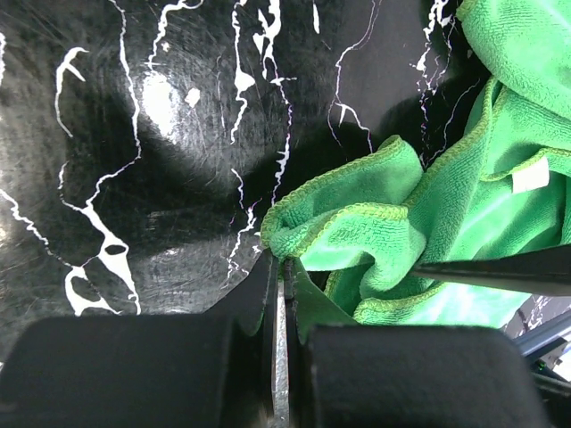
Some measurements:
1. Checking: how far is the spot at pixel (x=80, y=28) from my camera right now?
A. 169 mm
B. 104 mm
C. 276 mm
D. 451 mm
B
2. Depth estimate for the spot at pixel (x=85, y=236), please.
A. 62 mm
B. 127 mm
B
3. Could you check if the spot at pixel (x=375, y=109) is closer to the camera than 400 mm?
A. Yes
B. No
A
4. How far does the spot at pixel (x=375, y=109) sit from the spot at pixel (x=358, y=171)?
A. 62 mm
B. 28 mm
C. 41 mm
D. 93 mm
C
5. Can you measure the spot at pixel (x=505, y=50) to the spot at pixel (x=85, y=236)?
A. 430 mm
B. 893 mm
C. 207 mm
C
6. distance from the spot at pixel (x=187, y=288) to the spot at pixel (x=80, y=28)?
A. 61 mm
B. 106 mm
B
